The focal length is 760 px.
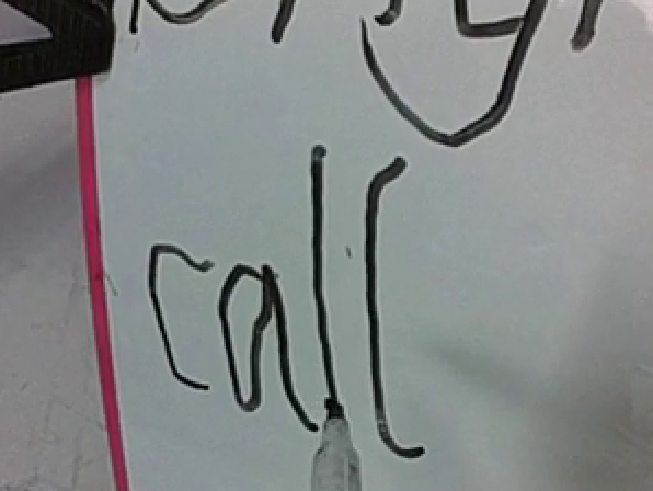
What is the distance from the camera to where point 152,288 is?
0.681 ft

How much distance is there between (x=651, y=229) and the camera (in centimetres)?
13.5

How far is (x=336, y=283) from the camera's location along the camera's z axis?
17.6cm

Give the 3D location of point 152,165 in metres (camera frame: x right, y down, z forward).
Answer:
(-0.045, -0.021, 0.193)

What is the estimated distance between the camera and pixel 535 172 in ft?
0.470

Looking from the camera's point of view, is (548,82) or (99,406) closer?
(548,82)

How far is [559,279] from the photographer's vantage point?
148 mm

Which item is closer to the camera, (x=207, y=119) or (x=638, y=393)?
(x=638, y=393)

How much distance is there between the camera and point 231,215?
0.608 ft

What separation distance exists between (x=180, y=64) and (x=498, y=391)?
107 millimetres

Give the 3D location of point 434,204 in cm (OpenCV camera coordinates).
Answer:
(2.3, -0.9, 15.7)

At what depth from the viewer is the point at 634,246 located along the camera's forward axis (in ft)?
0.452

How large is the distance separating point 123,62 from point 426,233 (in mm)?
90

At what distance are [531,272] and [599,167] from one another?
0.027 m

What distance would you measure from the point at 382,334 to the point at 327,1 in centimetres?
7.6

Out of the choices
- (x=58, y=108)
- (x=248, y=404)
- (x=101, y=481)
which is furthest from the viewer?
(x=58, y=108)

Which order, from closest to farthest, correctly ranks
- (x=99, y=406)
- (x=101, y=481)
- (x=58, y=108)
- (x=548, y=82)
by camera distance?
(x=548, y=82), (x=101, y=481), (x=99, y=406), (x=58, y=108)

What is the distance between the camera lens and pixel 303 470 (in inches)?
7.95

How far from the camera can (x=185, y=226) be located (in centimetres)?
19.4

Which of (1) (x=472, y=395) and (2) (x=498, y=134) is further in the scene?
(1) (x=472, y=395)

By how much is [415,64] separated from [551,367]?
0.228 ft

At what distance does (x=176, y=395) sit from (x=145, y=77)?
93 millimetres

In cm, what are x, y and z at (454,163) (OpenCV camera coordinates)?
(2.6, -1.7, 15.2)
